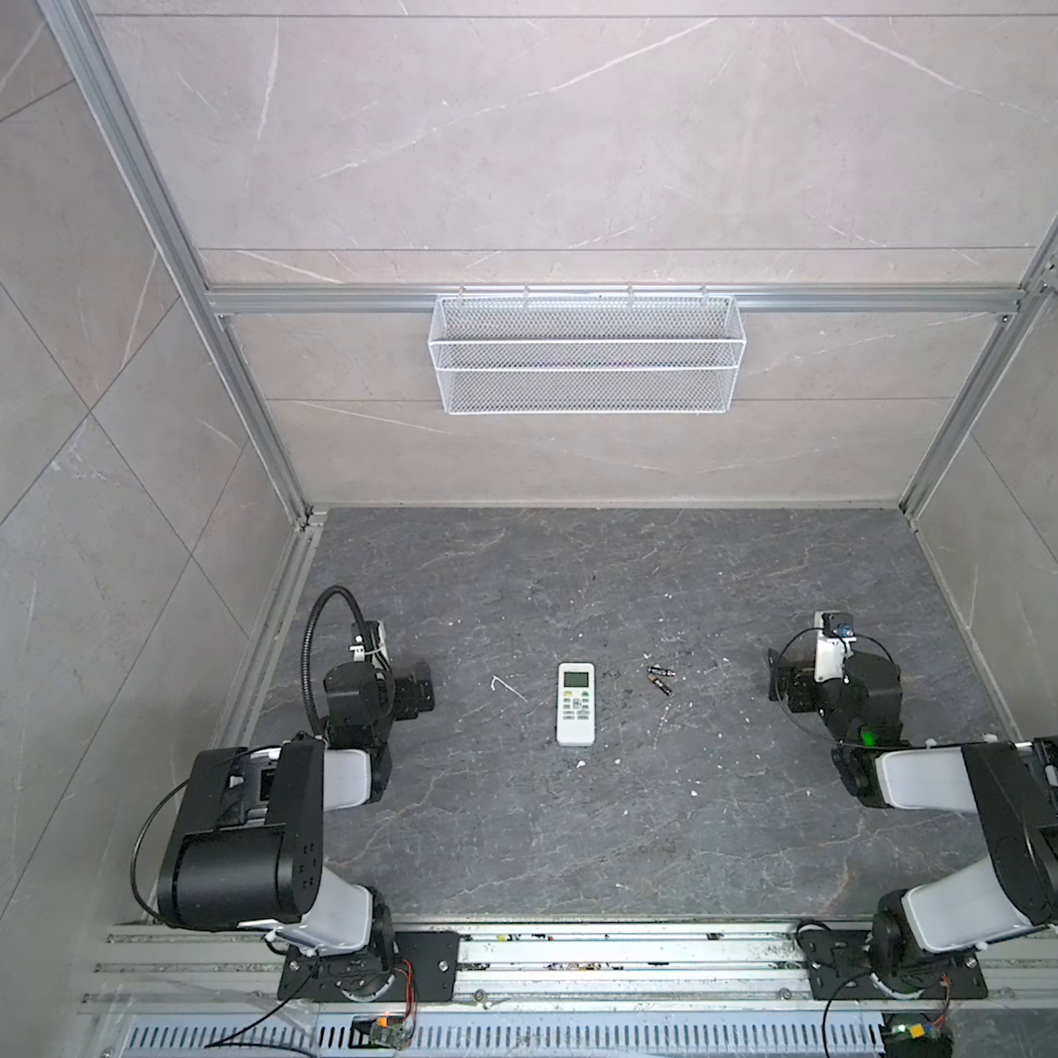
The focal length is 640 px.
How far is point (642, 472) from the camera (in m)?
1.205
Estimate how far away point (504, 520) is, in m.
1.218
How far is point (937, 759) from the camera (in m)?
0.597
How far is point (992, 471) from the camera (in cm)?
105.4
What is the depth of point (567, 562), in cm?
115.1
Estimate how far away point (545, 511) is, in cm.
122.3
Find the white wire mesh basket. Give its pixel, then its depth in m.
(510, 365), 0.896 m
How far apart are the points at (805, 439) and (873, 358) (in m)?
0.173
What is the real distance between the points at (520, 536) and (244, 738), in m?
0.552
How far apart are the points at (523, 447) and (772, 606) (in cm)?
52.1
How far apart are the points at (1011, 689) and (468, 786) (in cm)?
85.4
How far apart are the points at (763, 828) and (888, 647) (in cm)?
38.1
